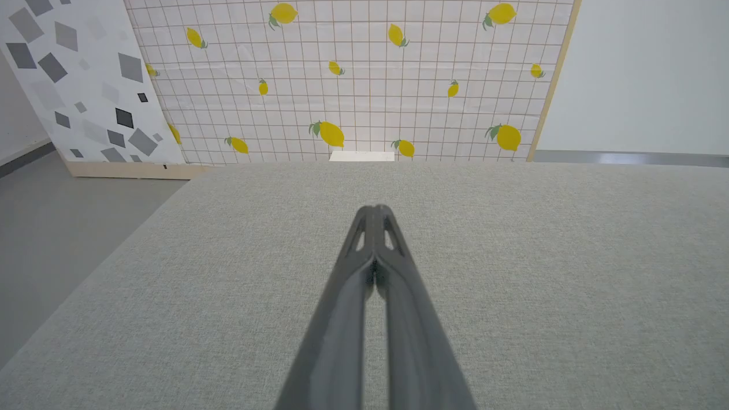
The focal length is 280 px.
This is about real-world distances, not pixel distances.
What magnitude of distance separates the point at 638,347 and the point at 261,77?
95.6cm

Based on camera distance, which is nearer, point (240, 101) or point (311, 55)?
point (311, 55)

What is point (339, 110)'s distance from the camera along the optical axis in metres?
0.88

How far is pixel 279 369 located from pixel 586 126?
1307mm

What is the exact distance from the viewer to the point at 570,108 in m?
1.01

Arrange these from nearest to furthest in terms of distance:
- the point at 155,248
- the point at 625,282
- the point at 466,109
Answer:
1. the point at 625,282
2. the point at 155,248
3. the point at 466,109

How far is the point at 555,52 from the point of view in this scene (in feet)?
2.45

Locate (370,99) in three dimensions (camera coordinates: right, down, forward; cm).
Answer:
(1.9, -32.9, 85.7)

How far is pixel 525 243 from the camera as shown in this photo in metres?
0.28

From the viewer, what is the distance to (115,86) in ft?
2.87

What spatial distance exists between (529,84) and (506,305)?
809 mm

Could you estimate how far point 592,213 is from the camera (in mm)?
320

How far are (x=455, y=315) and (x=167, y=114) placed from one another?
3.595ft

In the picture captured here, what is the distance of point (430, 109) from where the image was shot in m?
0.86

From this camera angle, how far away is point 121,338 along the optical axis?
224 millimetres

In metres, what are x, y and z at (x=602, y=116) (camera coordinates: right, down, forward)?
(0.895, -0.334, 1.015)

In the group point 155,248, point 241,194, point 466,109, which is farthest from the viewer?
point 466,109

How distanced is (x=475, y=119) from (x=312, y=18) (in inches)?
22.14

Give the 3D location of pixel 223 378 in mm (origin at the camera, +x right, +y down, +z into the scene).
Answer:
(-99, 122, 197)

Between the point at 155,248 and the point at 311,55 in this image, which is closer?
the point at 155,248

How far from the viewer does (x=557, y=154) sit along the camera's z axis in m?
1.11

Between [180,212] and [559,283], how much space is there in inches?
17.06
